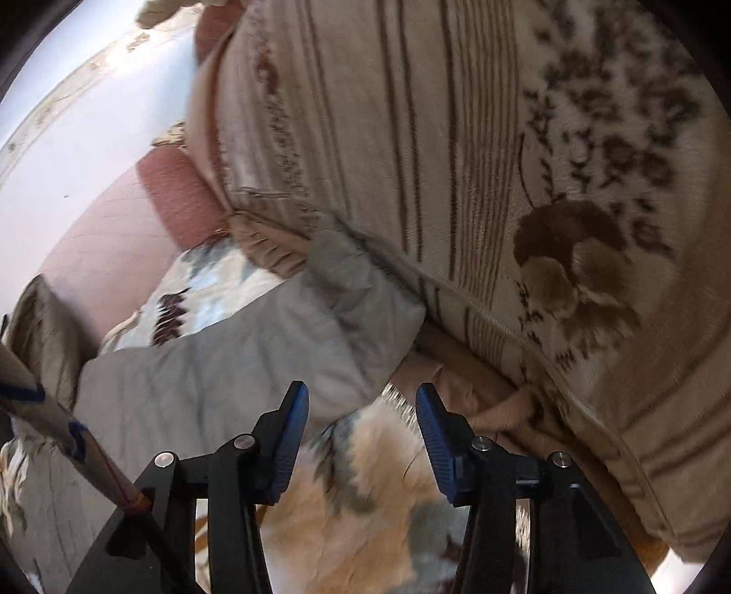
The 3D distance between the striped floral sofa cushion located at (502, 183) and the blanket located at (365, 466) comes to 17.7 centimetres.
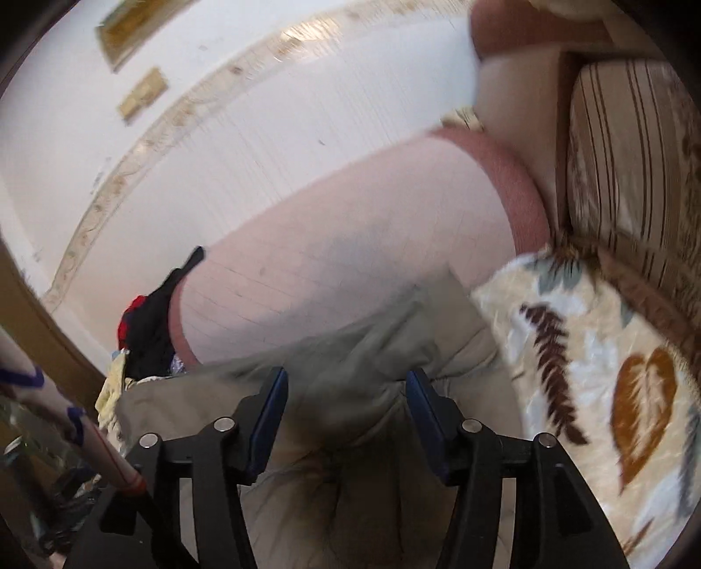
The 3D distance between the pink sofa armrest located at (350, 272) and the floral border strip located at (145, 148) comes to 65.4 centimetres.
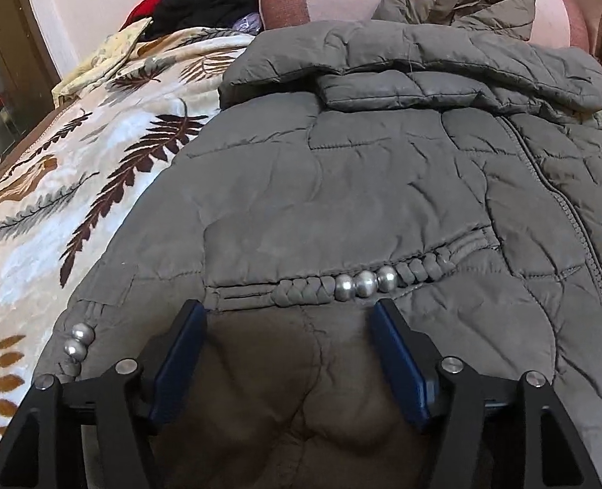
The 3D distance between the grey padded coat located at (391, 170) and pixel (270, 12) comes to 56.2 centimetres.
